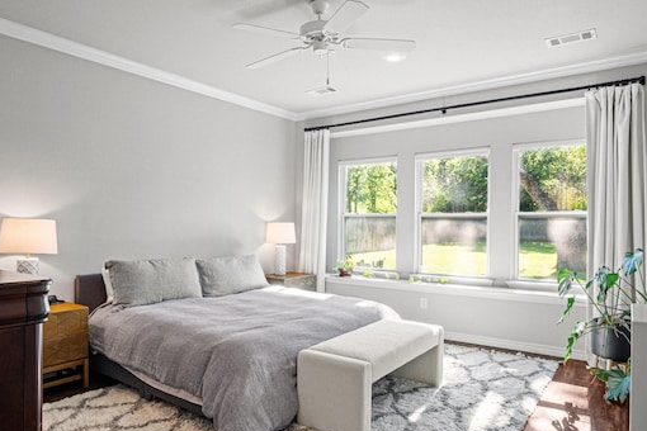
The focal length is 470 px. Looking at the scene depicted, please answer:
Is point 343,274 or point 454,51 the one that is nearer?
point 454,51

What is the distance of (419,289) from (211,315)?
2545 mm

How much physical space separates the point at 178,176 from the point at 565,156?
3.82 metres

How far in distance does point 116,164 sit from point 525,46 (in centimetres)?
358

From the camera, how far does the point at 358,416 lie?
2585 mm

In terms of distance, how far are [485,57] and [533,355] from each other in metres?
2.73

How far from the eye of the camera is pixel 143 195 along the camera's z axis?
14.5 ft

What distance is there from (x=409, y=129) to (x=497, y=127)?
3.34 ft

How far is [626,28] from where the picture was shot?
343 cm

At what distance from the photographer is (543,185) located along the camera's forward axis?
15.6 ft

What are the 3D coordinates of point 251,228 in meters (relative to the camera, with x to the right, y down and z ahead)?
(-0.84, 0.16, 5.54)

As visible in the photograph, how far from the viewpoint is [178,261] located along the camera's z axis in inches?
167

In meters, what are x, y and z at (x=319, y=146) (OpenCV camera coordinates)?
(-0.06, -0.86, 5.91)

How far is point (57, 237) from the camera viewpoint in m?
3.77

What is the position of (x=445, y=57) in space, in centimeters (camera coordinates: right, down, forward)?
(103, -133, 402)

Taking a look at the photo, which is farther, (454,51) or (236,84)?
(236,84)

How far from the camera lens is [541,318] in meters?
4.43

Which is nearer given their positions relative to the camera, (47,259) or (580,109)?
(47,259)

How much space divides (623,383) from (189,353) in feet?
9.11

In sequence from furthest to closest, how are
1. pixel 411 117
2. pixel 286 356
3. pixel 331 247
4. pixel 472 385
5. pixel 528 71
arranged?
pixel 331 247 → pixel 411 117 → pixel 528 71 → pixel 472 385 → pixel 286 356

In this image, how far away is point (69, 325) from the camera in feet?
11.0

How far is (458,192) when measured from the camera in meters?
5.26

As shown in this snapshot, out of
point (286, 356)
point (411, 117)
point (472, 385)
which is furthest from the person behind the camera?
point (411, 117)
